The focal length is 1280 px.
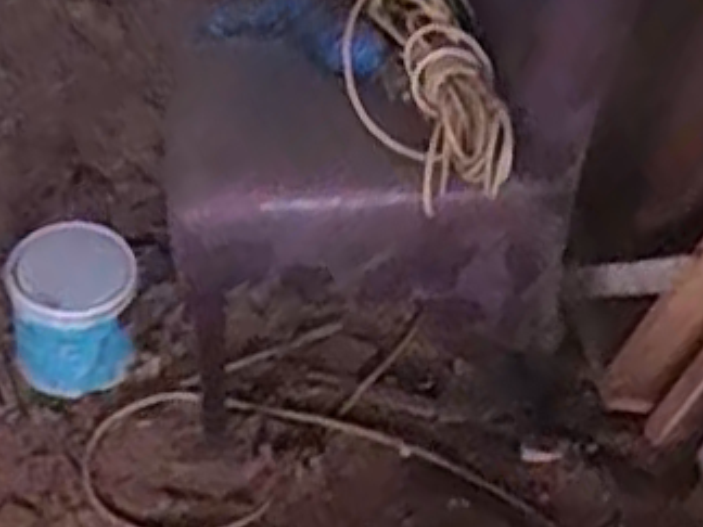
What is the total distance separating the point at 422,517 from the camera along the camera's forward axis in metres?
1.78

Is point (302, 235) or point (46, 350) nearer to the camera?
point (302, 235)

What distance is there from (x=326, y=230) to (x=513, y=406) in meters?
0.49

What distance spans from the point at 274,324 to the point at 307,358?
0.259ft

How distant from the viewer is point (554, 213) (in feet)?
5.61

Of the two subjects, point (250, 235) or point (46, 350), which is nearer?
point (250, 235)

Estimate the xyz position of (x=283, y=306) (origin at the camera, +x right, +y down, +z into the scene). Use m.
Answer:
(-0.106, 0.068, 2.016)

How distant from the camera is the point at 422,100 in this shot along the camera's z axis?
65.84 inches

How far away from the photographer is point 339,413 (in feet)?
6.51

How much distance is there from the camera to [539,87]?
166.1cm

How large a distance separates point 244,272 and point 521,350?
0.44 meters

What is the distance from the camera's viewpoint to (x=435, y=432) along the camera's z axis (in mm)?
1984

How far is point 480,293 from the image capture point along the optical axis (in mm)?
1752

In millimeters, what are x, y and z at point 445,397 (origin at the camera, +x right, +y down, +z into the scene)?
(147, 209, 1981)

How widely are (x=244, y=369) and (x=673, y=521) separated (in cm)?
68.3

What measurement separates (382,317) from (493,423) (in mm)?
239

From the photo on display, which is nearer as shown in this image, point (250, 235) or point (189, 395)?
point (250, 235)

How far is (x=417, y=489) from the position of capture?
1.82m

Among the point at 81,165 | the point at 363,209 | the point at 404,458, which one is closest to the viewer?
the point at 363,209

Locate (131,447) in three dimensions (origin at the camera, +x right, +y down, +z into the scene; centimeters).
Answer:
(-32.8, 27.6, 194.3)

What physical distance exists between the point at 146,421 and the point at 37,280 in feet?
0.87

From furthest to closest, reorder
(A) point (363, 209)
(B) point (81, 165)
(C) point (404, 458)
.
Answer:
(B) point (81, 165) → (C) point (404, 458) → (A) point (363, 209)

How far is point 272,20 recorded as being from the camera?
166.6 centimetres
